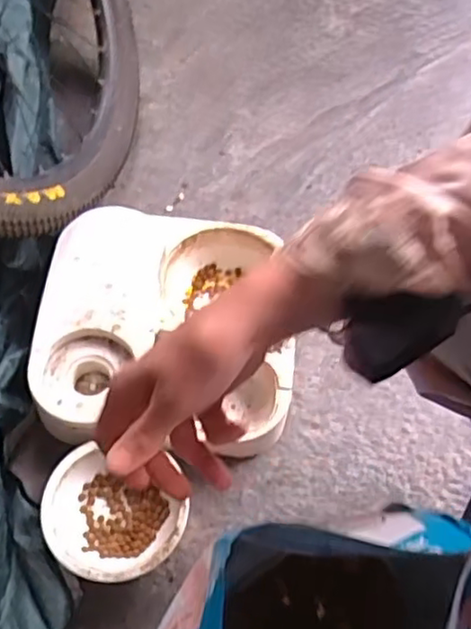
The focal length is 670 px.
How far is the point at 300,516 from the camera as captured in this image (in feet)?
2.155

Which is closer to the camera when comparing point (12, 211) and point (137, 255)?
point (12, 211)

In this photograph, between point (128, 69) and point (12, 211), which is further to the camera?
point (128, 69)

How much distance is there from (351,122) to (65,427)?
1.891 ft

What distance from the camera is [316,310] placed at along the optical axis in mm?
376

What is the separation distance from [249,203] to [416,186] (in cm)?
50.8

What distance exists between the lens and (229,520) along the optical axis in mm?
645

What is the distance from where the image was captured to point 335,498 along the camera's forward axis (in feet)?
2.185

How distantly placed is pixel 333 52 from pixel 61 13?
40.3cm

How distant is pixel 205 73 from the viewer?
0.973m

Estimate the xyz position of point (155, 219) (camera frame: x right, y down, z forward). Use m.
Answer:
(-0.092, -0.108, 0.769)

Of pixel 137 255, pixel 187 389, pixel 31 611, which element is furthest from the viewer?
pixel 137 255

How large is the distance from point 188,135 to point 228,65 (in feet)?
0.466

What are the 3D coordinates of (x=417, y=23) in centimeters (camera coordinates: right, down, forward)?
(27.9, -44.4, 106.0)

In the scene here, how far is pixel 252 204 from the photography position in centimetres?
85.8

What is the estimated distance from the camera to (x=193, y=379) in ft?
1.163

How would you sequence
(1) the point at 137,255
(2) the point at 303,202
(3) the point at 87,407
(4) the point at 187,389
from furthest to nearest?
(2) the point at 303,202, (1) the point at 137,255, (3) the point at 87,407, (4) the point at 187,389

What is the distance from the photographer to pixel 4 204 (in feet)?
2.109

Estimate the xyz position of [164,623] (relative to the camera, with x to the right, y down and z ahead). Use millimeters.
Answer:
(-36, 158, 331)

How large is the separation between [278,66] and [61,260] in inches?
18.65

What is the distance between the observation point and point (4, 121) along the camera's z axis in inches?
29.99

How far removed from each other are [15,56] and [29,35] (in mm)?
70
